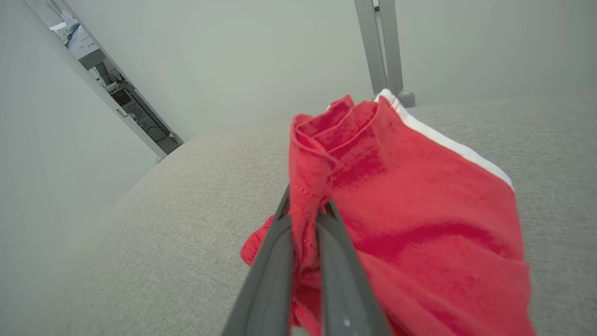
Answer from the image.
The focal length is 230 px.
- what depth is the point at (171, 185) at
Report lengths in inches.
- 16.0 in
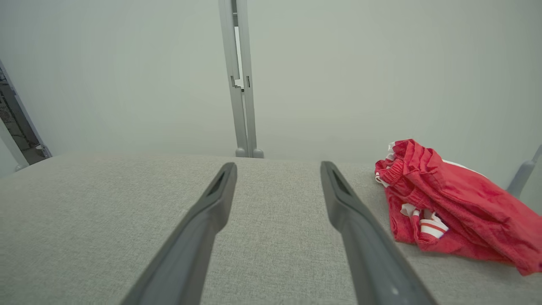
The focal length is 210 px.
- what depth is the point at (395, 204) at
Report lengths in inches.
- 11.5 in
